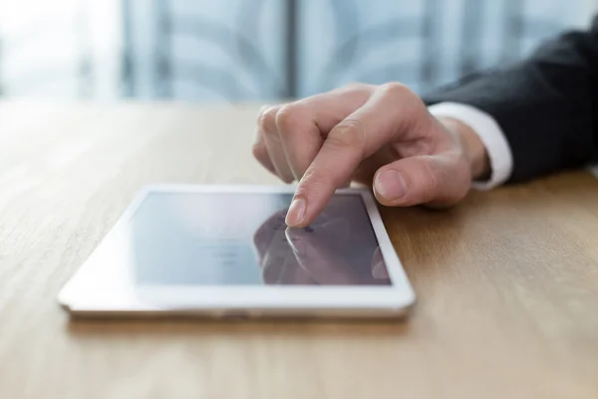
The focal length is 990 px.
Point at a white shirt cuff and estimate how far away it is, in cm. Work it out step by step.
Position in the image: (486, 139)
Endpoints: (455, 103), (509, 177)
Span in pixels = √((509 - 455)² + (177 - 103)²) = 92 px
Actual span ≈ 5.4 cm
Depth = focal length × actual span / span in pixels = 990 × 5.4 / 92 = 58.1 cm
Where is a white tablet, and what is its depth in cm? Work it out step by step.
Position in the image: (241, 257)
Endpoints: (68, 281), (397, 257)
Span in pixels = √((397 - 68)² + (281 - 257)²) = 330 px
Actual span ≈ 14.1 cm
Depth = focal length × actual span / span in pixels = 990 × 14.1 / 330 = 42.3 cm
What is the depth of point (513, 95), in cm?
60.4
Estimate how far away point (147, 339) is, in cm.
37.6
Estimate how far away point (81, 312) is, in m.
0.39
